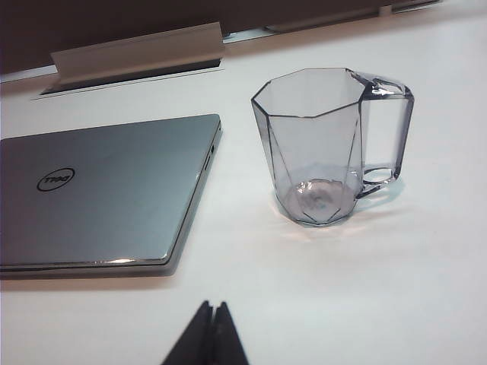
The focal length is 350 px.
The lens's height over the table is 20.3 cm.
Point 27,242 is 2.0 cm above the table.
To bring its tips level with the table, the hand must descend 11.9 cm.
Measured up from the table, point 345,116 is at 9.5 cm.
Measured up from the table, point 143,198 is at 2.0 cm.
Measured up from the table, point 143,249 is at 1.9 cm.
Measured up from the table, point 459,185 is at 0.0 cm.
